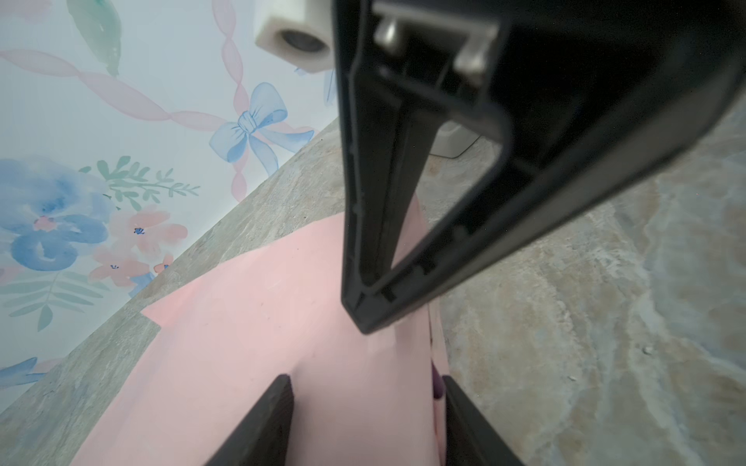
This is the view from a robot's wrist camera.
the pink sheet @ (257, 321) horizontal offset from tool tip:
0.052 metres left
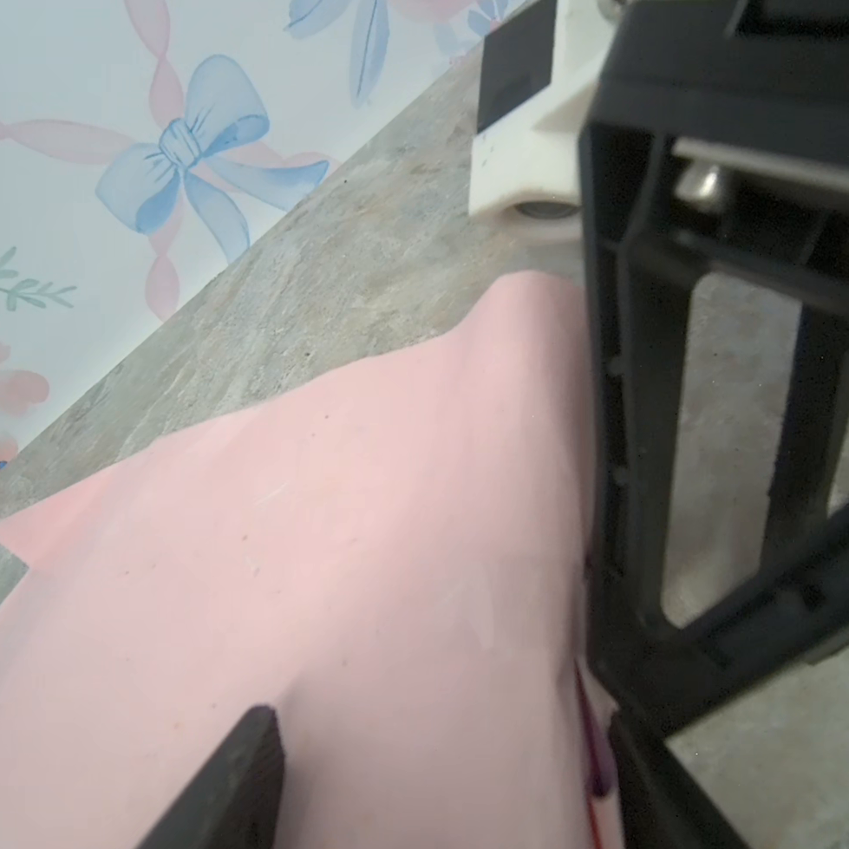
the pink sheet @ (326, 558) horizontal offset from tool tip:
0.024 metres left
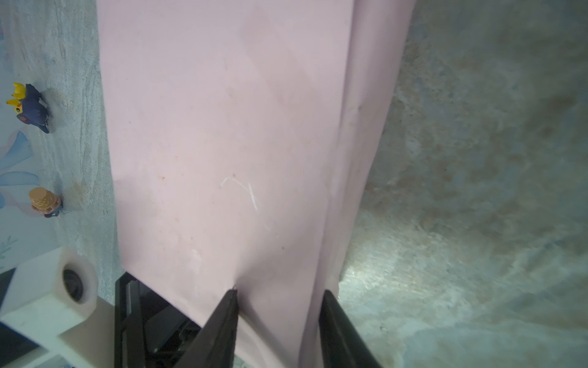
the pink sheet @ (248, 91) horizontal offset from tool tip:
0.013 metres left
